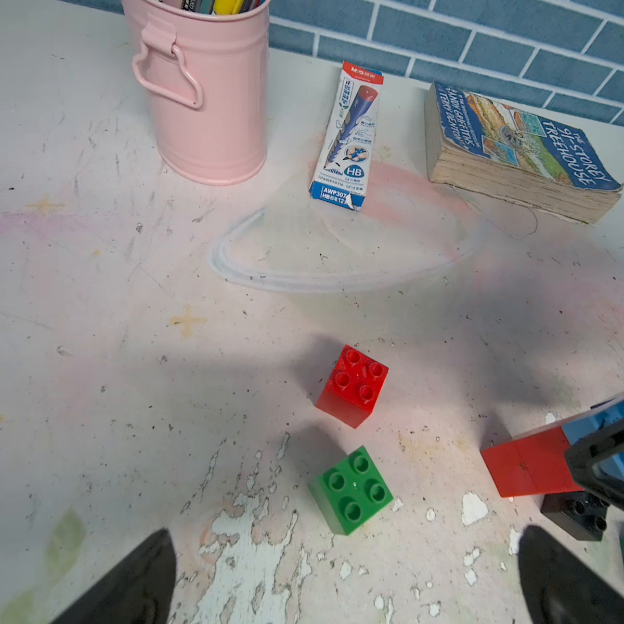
### How far must the jaws travel forward to reach the level of the green square brick at x=352, y=495? In cm, please. Digits only.
7.0

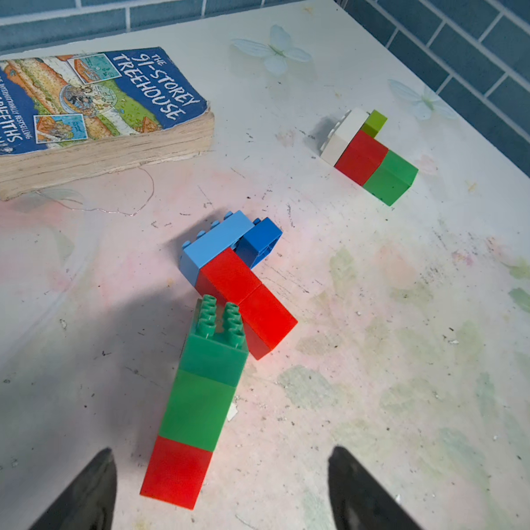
### How far must the jaws travel forward to reach the level of the light-blue brick at x=211, y=241? In cm, please. Digits only.
15.9

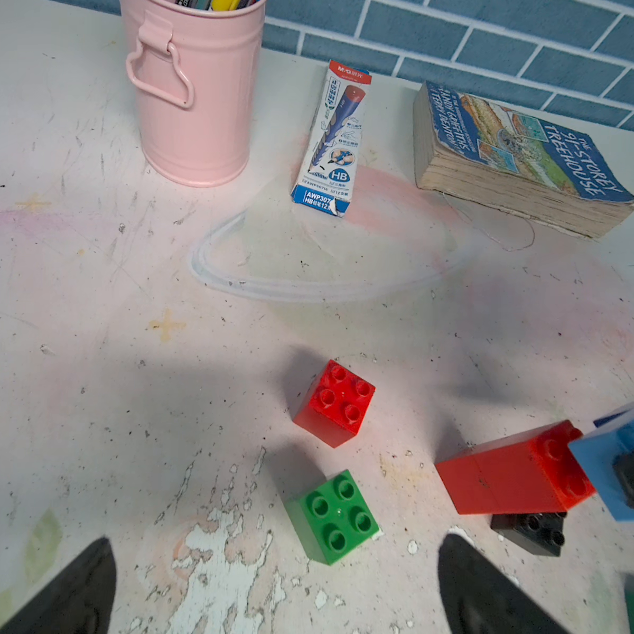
### How far must the jaws travel forward to reach the level of the green square brick at x=332, y=518? In cm, please. Digits only.
6.0

